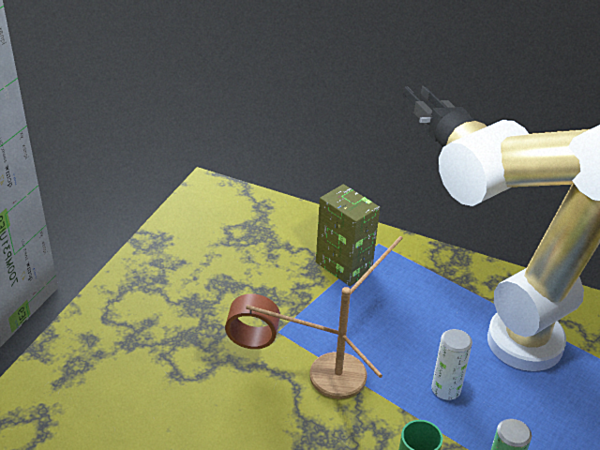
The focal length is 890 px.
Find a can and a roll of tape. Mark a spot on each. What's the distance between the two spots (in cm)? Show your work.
Can: pixel (451, 364), depth ≈ 151.1 cm
Roll of tape: pixel (252, 333), depth ≈ 160.8 cm
Offset across the image ≈ 34.7 cm
Depth offset = 160.8 - 151.1 = 9.7 cm
Total distance = √(offset across the image² + depth offset²) = √(34.7² + 9.7²) = 36.0 cm
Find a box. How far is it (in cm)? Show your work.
Position in the image: (346, 233)
Edge pixels: (340, 279), (351, 189)
Apparent size = √((351 - 340)² + (279 - 189)²) = 91 px
Real size ≈ 18.8 cm
Depth = focal length × real size / apparent size = 890 × 18.8 / 91 = 183.9 cm
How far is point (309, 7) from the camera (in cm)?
416.3
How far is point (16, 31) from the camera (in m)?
3.883
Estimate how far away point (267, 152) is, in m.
3.247
